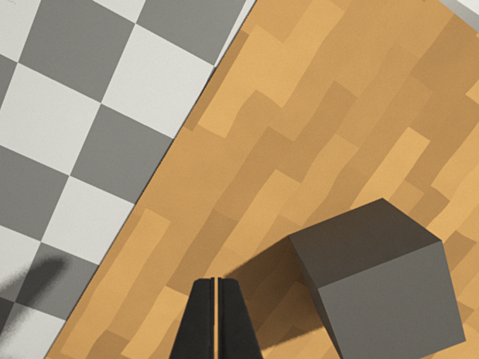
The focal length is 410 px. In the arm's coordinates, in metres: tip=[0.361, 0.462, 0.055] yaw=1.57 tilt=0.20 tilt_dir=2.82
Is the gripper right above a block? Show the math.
Block: at (379, 288)
Where the gripper would land: (202, 172)
Offset right in the image ≈ 0.078 m
Offset up in the image ≈ -0.039 m
Image right, in the arm's axes = (cos(yaw), sin(yaw)) = (cos(1.57), sin(1.57)) = (0.001, 1.000)
Image up, in the arm's axes = (-sin(yaw), cos(yaw)) = (-1.000, 0.001)
Move = offset right × image right + offset up × image up = 0.078 × (0.001, 1.000) + (-0.039) × (-1.000, 0.001) = (0.039, 0.078) m
New position = tip + move = (0.361, 0.462) + (0.039, 0.078) = (0.400, 0.540) m
Length of the move = √(0.039² + 0.078²) = 0.087 m
Lined up (within 0.02 m)? 0.087 ≥ 0.02, so no
